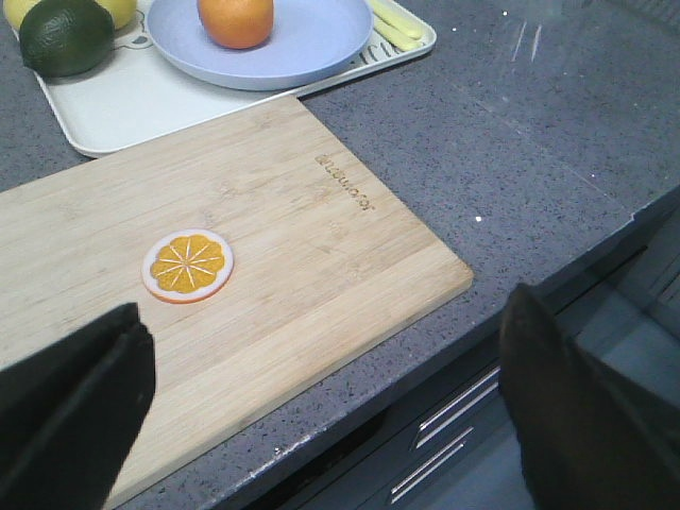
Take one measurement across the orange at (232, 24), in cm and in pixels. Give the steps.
Real size ~ 6.7 cm
Edge pixels: (202, 24), (272, 24)
Size in pixels = 272 - 202 = 70 px
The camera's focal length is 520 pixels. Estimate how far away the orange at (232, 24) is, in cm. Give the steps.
Distance = focal length * real size / size in pixels = 520 * 6.7 / 70 = 49.8 cm
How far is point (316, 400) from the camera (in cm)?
29.9
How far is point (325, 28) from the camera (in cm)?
57.1
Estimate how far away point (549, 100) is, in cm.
49.4
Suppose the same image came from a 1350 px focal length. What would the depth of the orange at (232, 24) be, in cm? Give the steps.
Distance = focal length * real size / size in pixels = 1350 * 6.7 / 70 = 129.2 cm
